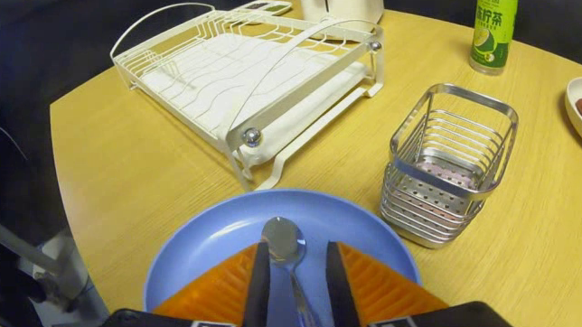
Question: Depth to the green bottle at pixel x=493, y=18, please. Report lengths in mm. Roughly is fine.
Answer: 279 millimetres

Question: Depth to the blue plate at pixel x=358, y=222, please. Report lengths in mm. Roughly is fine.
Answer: 206 millimetres

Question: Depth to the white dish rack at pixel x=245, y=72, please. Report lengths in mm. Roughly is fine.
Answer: 435 millimetres

